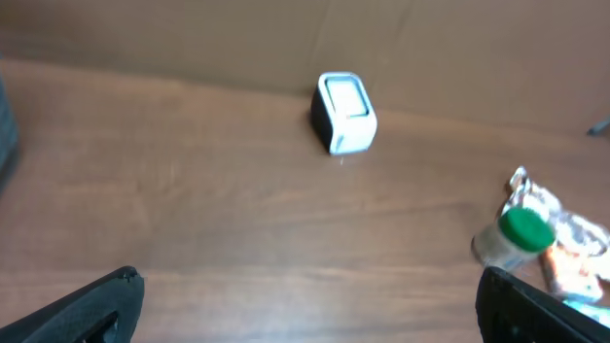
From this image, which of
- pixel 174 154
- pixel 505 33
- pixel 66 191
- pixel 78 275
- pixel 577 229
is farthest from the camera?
pixel 505 33

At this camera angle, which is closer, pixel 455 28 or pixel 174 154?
pixel 174 154

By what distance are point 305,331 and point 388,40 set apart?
20.24 inches

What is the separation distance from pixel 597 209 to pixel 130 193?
2.802ft

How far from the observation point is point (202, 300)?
34.4 cm

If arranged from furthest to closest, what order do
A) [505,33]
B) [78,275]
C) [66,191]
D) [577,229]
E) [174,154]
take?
1. [505,33]
2. [577,229]
3. [174,154]
4. [66,191]
5. [78,275]

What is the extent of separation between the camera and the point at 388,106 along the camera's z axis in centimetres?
70.7

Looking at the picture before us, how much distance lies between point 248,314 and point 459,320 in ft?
0.880

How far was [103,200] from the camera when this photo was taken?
395 millimetres

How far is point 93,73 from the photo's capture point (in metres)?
0.550

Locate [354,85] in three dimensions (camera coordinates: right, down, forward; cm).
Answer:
(8.9, -15.5, 56.5)

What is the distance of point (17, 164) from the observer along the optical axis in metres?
0.399

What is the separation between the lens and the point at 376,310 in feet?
1.258

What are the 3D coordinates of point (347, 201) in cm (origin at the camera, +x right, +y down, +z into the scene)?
(6.6, 4.7, 49.0)

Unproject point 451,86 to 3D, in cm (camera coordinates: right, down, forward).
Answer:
(31.9, -18.4, 68.4)

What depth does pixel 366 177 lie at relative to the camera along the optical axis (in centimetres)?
53.7

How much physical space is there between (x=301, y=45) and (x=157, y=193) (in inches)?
14.28

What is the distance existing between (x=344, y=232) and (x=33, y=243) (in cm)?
37.1

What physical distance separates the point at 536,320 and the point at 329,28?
57.5cm

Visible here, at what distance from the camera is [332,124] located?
520 millimetres

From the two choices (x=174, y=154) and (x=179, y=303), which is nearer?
(x=179, y=303)

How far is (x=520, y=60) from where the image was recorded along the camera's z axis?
25.68 inches

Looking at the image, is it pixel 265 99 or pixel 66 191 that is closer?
pixel 66 191
